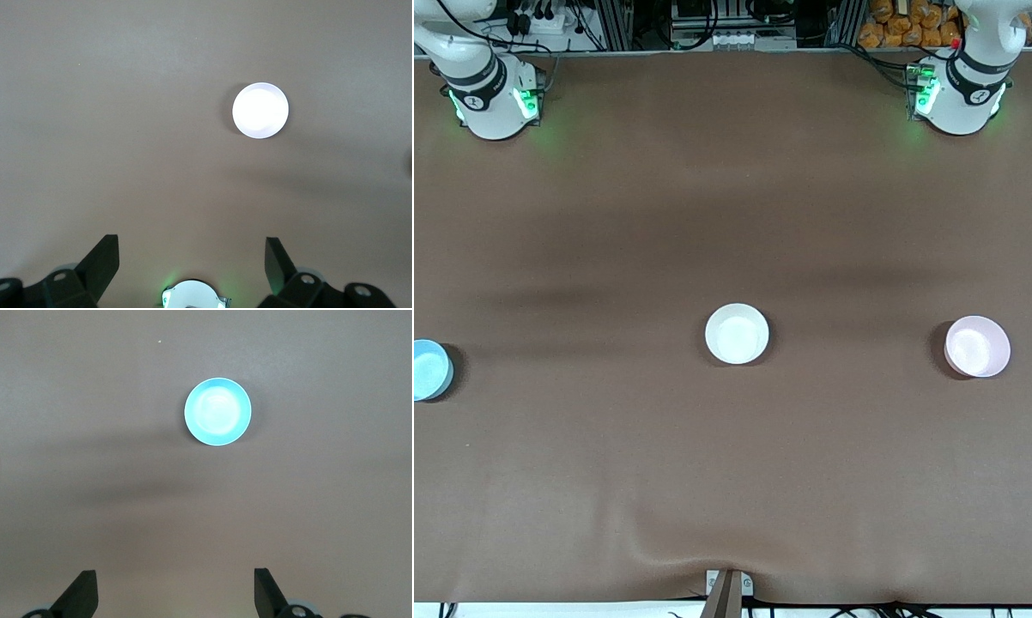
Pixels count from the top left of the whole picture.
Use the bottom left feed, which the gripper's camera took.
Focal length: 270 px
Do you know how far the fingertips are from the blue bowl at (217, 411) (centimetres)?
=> 40.1 centimetres
